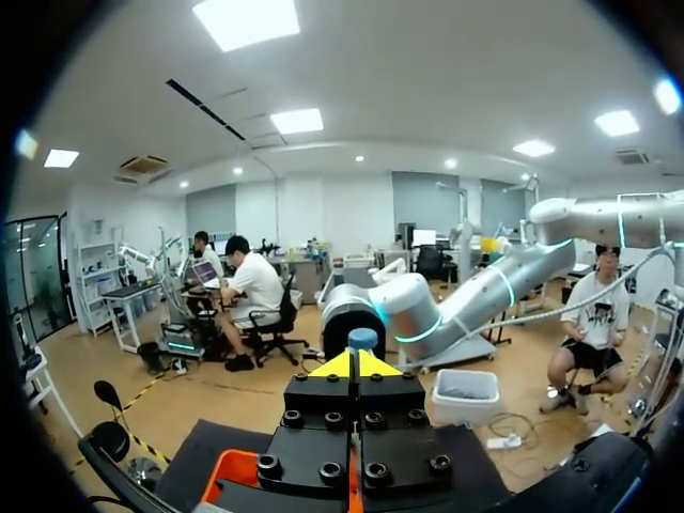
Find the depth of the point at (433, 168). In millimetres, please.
4452 millimetres

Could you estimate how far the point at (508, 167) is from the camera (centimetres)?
363.6 centimetres

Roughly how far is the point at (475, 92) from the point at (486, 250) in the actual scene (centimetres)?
311.2 centimetres

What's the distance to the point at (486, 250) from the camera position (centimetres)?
393.7 centimetres

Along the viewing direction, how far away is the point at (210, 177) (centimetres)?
378.1 centimetres

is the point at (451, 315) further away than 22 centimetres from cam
Yes

